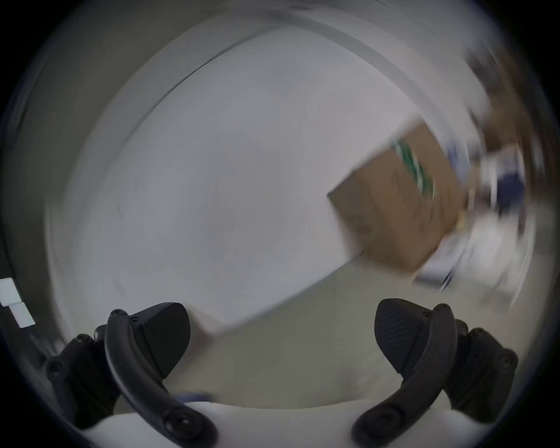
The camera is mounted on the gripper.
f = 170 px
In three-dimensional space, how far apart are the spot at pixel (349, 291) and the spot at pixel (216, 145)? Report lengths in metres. Around 1.50 metres.
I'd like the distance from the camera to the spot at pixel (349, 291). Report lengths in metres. 0.82 metres from the camera.
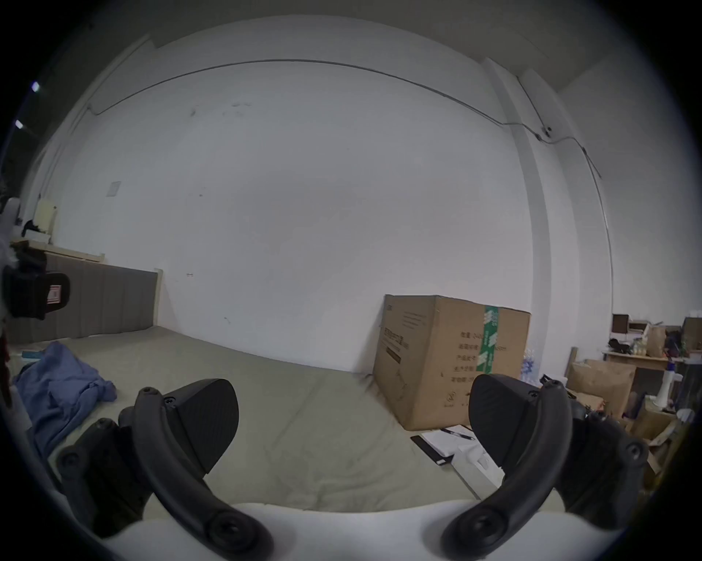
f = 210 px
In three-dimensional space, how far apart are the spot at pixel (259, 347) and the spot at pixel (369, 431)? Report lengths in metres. Around 0.83 metres.
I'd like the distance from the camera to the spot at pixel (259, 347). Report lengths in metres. 1.13 metres from the camera.
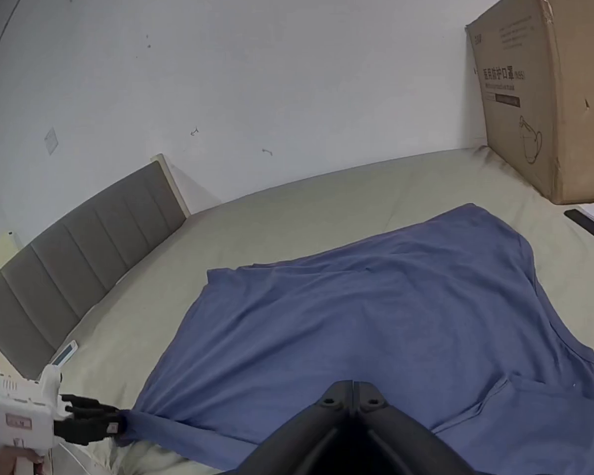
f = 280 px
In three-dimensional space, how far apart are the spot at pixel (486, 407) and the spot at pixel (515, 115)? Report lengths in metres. Around 0.76 metres.
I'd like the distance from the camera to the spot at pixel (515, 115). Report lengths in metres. 0.57 metres from the camera.
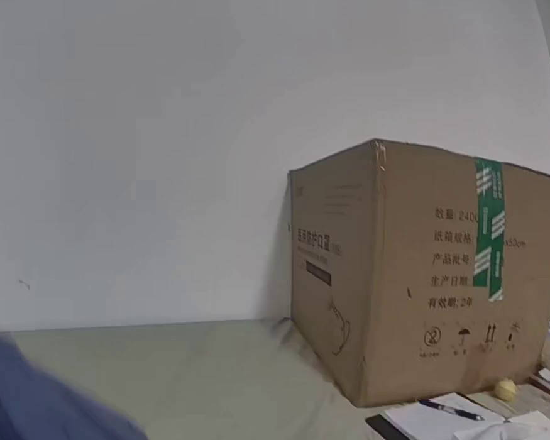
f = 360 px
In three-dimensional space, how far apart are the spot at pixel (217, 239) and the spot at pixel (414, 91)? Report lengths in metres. Around 0.94 metres.
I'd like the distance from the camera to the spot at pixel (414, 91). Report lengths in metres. 1.31 metres from the camera.
